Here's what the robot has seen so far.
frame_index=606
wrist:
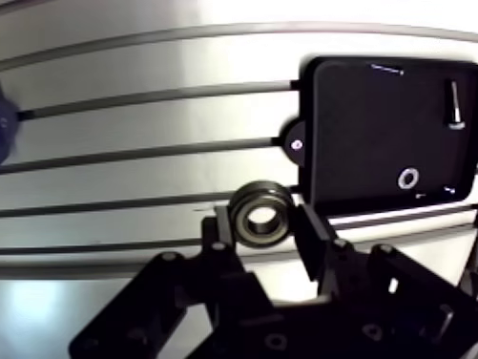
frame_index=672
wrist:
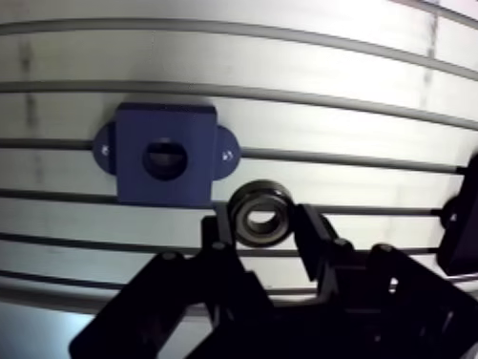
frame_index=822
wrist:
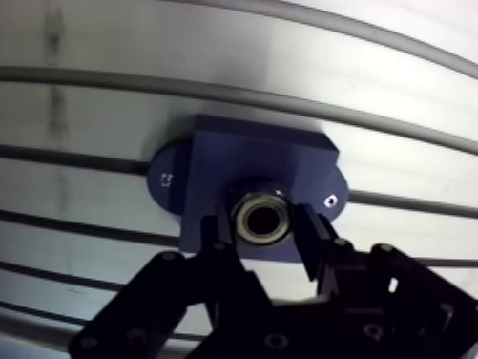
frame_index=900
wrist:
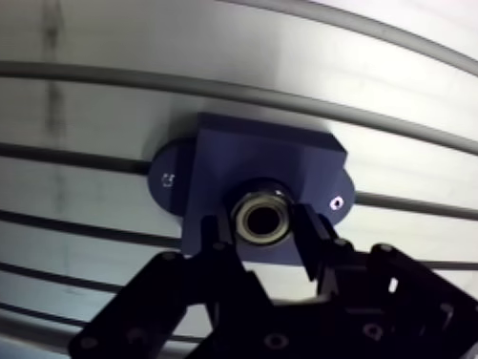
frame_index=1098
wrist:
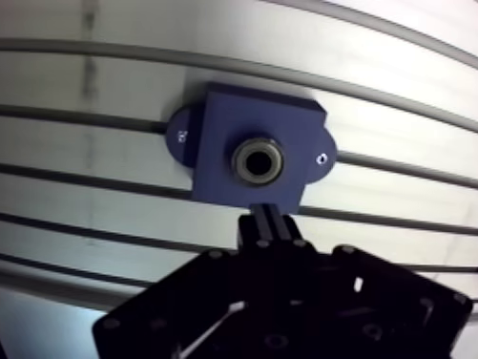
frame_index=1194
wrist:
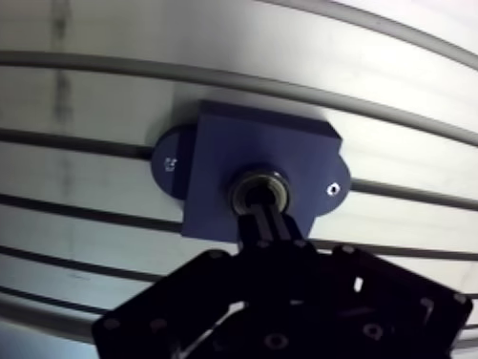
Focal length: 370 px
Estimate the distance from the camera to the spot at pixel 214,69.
0.187 metres
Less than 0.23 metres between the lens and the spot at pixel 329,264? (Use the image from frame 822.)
yes
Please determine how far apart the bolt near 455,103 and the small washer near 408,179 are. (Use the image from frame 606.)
0.092 metres
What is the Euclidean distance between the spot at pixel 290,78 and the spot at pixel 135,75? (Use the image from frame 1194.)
0.084 metres
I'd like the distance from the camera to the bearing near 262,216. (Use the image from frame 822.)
0.182 metres
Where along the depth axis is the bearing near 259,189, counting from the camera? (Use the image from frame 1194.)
0.187 metres
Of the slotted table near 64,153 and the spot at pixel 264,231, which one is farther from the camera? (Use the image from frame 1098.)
the slotted table near 64,153
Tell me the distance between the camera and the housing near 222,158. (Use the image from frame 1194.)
0.185 metres
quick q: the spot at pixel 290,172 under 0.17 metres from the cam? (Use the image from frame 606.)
no
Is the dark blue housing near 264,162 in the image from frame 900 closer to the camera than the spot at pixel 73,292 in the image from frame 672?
yes
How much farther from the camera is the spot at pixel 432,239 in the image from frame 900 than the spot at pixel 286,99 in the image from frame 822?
0.047 metres
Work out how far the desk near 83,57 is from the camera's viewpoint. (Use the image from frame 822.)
0.172 metres
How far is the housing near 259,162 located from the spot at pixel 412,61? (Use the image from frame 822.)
0.109 metres
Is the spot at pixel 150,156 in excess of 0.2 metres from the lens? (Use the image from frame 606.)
yes
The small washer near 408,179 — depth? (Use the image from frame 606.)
0.350 metres
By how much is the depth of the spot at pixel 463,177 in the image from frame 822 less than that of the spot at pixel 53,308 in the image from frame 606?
0.145 metres
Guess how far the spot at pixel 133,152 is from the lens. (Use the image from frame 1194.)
0.212 metres
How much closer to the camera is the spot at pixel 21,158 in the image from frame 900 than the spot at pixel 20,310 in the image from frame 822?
0.072 metres
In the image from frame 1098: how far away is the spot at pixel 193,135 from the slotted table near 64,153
0.099 metres
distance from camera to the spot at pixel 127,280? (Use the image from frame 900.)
0.239 metres
